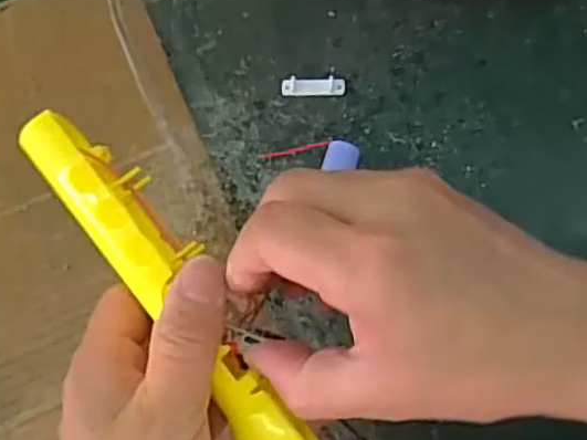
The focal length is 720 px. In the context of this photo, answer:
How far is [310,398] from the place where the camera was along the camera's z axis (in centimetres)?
23.3

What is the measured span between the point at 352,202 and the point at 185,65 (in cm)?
23.2

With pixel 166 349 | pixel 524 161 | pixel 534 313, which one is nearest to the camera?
pixel 534 313

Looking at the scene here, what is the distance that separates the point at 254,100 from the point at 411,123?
9.1 cm

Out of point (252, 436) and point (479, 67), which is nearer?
point (252, 436)

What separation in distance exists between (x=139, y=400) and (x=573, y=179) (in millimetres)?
255

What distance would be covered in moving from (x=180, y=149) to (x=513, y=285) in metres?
0.236

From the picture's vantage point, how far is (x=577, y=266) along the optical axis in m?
0.228

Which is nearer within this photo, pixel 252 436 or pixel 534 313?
pixel 534 313

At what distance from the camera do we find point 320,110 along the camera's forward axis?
0.405m

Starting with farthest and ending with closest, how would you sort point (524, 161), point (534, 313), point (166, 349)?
point (524, 161) → point (166, 349) → point (534, 313)

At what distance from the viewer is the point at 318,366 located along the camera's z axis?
0.232 metres

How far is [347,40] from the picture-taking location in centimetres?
41.2

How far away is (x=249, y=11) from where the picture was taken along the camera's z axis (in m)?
0.423

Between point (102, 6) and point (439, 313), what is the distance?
31.0 centimetres

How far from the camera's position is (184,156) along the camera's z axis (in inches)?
15.67

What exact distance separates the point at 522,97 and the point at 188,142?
0.618ft

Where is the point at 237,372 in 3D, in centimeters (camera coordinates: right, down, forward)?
(-1.8, 5.1, 25.5)

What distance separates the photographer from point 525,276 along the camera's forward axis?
0.212m

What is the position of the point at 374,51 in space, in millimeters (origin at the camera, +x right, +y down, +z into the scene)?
(48, -99, 409)

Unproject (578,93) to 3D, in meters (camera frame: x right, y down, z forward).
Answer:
(0.160, -0.071, 0.387)

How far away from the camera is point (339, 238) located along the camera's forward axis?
20.4 cm
